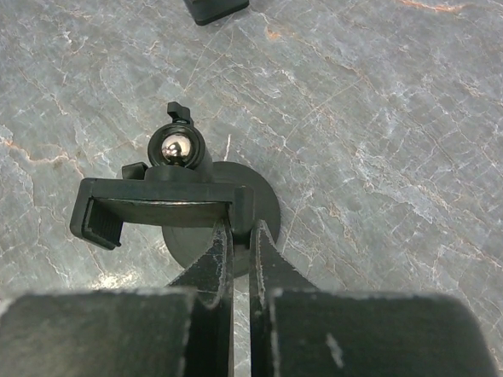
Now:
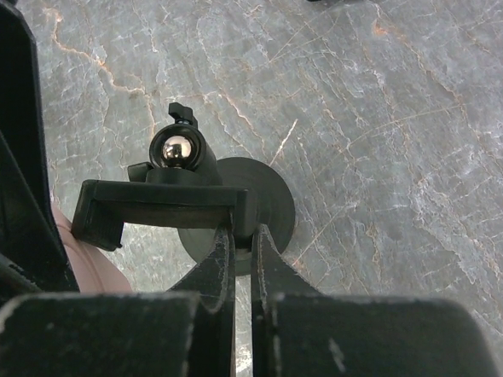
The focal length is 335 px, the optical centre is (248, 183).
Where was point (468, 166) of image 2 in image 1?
[389, 126]
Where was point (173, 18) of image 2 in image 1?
[73, 76]
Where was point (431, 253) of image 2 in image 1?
[390, 210]
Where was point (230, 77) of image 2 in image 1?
[152, 115]
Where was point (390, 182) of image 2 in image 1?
[333, 162]
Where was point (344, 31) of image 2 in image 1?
[243, 43]
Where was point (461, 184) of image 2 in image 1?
[390, 143]
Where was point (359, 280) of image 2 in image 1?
[340, 258]
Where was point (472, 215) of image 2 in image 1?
[408, 165]
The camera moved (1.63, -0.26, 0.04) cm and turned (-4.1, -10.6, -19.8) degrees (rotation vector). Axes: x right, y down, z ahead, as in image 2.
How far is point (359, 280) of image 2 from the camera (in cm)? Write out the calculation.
Match in image 1: (340, 258)
Lens distortion: small
Without the rotation = (340, 258) rotated by (4.1, 10.6, 19.8) degrees = (378, 276)
Disparity in x = 378 - 359 = 19 px
Pixels from centre = 378 - 248 = 130 px
Depth = (focal length * move right - pixels from centre * move ahead) / disparity = (335 * 1.63 - 130 * 0.04) / 19 = (546.05 - 5.2) / 19 = 540.85 / 19 = 28.5 cm
